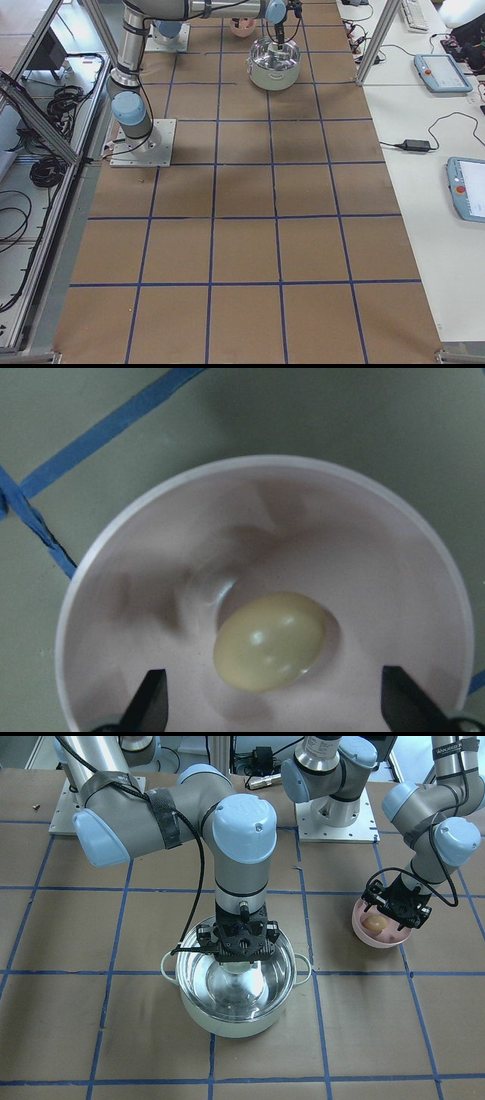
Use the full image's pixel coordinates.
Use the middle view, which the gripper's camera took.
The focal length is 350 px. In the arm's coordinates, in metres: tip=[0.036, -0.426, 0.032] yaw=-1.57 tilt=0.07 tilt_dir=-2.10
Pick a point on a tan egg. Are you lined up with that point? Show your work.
Tan egg: at (271, 641)
Going straight down, the gripper lands at: (271, 675)
Error right in the image ≈ 0.000 m
Error up in the image ≈ 0.017 m
Image right, in the arm's axes = (cos(yaw), sin(yaw)) = (cos(-1.57), sin(-1.57)) = (0.001, -1.000)
Image up, in the arm's axes = (-sin(yaw), cos(yaw)) = (1.000, 0.001)
Move = error right * image right + error up * image up = 0.000 * (0.001, -1.000) + 0.017 * (1.000, 0.001) = (0.017, 0.000) m
New position = tip + move = (0.036, -0.426) + (0.017, 0.000) = (0.053, -0.426) m
Distance to move = sqrt(0.017^2 + 0.000^2) = 0.017 m
Lined up (within 0.02 m)? 0.017 < 0.02, so yes
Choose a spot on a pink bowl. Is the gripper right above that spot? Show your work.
Pink bowl: at (151, 558)
Going straight down, the gripper lands at: (271, 675)
Error right in the image ≈ -0.051 m
Error up in the image ≈ 0.057 m
Image right, in the arm's axes = (cos(yaw), sin(yaw)) = (cos(-1.57), sin(-1.57)) = (0.001, -1.000)
Image up, in the arm's axes = (-sin(yaw), cos(yaw)) = (1.000, 0.001)
Move = error right * image right + error up * image up = -0.051 * (0.001, -1.000) + 0.057 * (1.000, 0.001) = (0.057, 0.051) m
New position = tip + move = (0.036, -0.426) + (0.057, 0.051) = (0.093, -0.375) m
Distance to move = sqrt(0.057^2 + 0.051^2) = 0.076 m
Lined up (within 0.02 m)? 0.076 >= 0.02, so no
